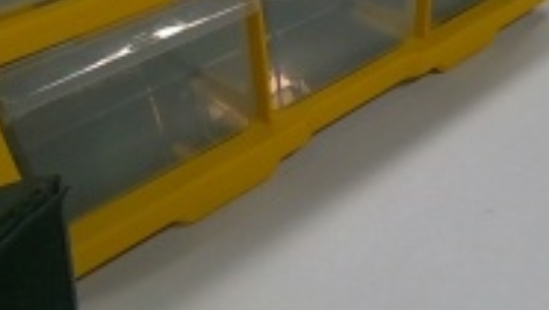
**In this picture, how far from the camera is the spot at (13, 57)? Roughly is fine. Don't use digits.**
Twenty-two centimetres.

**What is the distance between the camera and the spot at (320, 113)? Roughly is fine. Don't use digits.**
Thirty-four centimetres.

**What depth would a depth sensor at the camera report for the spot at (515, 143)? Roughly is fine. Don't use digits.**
Thirty-four centimetres.

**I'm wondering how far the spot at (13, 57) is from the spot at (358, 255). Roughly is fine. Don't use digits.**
Sixteen centimetres.

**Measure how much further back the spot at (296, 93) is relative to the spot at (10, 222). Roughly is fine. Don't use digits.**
Twenty-five centimetres.

